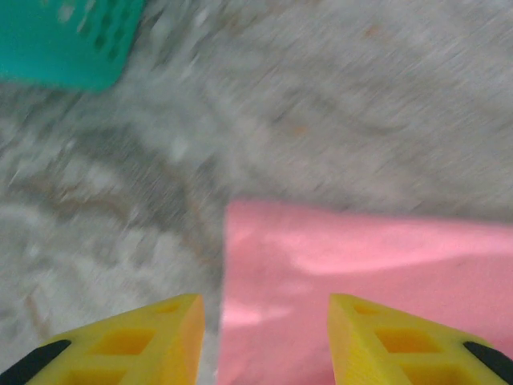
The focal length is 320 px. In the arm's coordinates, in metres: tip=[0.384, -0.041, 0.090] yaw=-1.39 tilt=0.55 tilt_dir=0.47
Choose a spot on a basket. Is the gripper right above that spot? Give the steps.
Basket: pixel (58, 43)
Going straight down, the gripper lands at: (288, 271)
Offset right in the picture ≈ -0.086 m
Offset up in the picture ≈ 0.097 m
Picture right, in the arm's axes = (cos(yaw), sin(yaw)) = (cos(-1.39), sin(-1.39)) = (0.180, -0.984)
Picture up, in the arm's axes = (-sin(yaw), cos(yaw)) = (0.984, 0.180)
Move = offset right × picture right + offset up × picture up = -0.086 × (0.180, -0.984) + 0.097 × (0.984, 0.180) = (0.080, 0.102) m
Goal = tip + move = (0.384, -0.041) + (0.080, 0.102) = (0.464, 0.061) m
Distance to move = √(0.080² + 0.102²) = 0.130 m
Lined up (within 0.02 m)? 0.130 ≥ 0.02, so no
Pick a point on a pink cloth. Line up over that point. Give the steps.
Pink cloth: pixel (444, 272)
Going straight down, the gripper lands at: (288, 271)
Offset right in the picture ≈ 0.075 m
Offset up in the picture ≈ 0.001 m
Picture right, in the arm's axes = (cos(yaw), sin(yaw)) = (cos(-1.39), sin(-1.39)) = (0.180, -0.984)
Picture up, in the arm's axes = (-sin(yaw), cos(yaw)) = (0.984, 0.180)
Move = offset right × picture right + offset up × picture up = 0.075 × (0.180, -0.984) + 0.001 × (0.984, 0.180) = (0.014, -0.074) m
Goal = tip + move = (0.384, -0.041) + (0.014, -0.074) = (0.398, -0.115) m
Distance to move = √(0.014² + (-0.074)²) = 0.075 m
Already lined up (within 0.02 m)? 0.075 ≥ 0.02, so no
